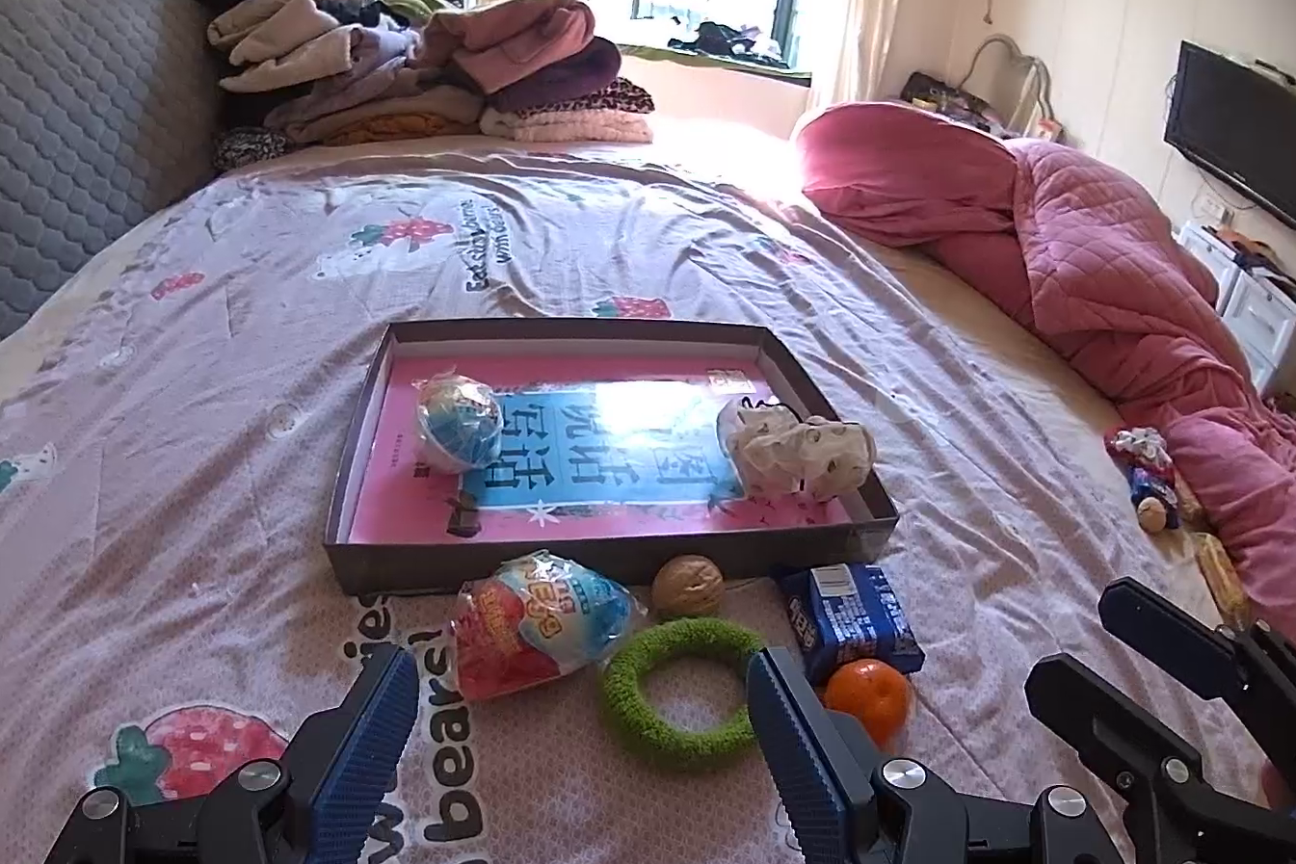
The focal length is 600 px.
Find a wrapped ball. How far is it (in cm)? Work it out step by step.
Pixel: (460, 421)
Edge pixels: (416, 422), (502, 422)
Size in pixels = 502 - 416 = 86 px
Actual size ~ 4.6 cm
Distance from the camera = focal length * actual size / size in pixels = 600 * 4.6 / 86 = 32.1 cm
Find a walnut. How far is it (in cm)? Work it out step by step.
Pixel: (687, 582)
Edge pixels: (651, 590), (725, 583)
Size in pixels = sqrt((725 - 651)**2 + (590 - 583)**2) = 74 px
Actual size ~ 3.5 cm
Distance from the camera = focal length * actual size / size in pixels = 600 * 3.5 / 74 = 28.4 cm
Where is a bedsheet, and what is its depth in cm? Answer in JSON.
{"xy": [114, 434], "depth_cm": 33.1}
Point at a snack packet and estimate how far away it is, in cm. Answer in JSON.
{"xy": [536, 634], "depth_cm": 22.0}
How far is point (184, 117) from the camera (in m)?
0.805
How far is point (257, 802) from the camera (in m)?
0.066
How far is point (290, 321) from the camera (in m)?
0.453
